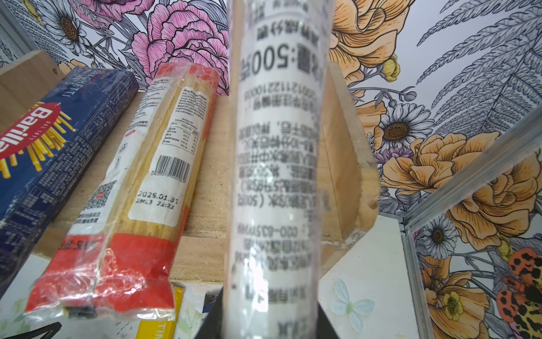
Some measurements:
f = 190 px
the surface at x=356, y=27 vs the surface at x=117, y=265 closest: the surface at x=117, y=265
the surface at x=113, y=113 ↔ the surface at x=94, y=185 distance: 0.091 m
the surface at x=479, y=308 camera range: 0.413 m
point-to-point distance the surface at x=356, y=27–the surface at x=70, y=86: 0.428 m
camera-to-surface at x=113, y=113 distance: 0.232 m
